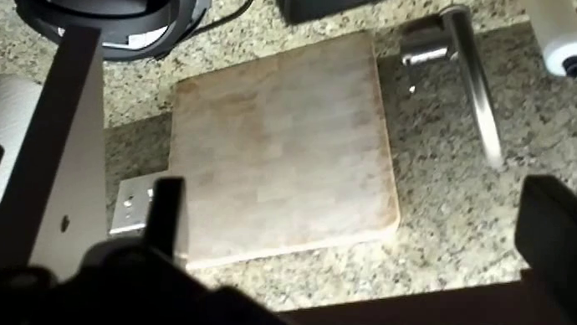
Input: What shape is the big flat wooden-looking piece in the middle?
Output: It is roughly square with rounded corners.
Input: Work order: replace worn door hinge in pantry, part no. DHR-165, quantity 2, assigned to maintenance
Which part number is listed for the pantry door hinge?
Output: The part number listed is DHR-165.
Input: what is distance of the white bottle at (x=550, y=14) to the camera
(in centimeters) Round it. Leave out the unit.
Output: 94
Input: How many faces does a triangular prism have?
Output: Five faces
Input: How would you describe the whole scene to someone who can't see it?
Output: The camera looks at a speckled granite-like counter, partly lit and partly in shadow, with a pale board near the middle. A curved metal object sits to the right, a white bottle-like item is in the upper right corner, and a black item with a cord is at the upper left. Dark, blurry parts of the gripper intrude along the edges.
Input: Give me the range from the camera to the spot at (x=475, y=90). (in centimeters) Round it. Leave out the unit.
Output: 75
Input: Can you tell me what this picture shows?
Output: A pale wooden board rests on a speckled stone countertop, with a shiny metal object to its right and dark gripper parts at the edges of the view.
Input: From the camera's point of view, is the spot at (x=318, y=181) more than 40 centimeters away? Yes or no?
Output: yes
